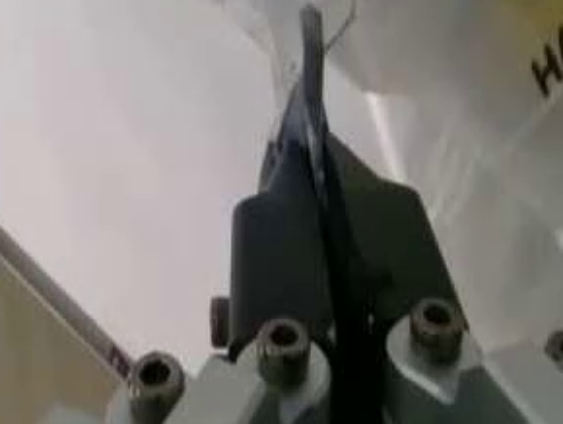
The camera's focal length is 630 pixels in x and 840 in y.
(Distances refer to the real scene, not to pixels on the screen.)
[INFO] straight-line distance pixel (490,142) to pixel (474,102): 0.021m
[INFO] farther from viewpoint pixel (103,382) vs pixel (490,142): Pixel (103,382)
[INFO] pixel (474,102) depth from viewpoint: 0.365m
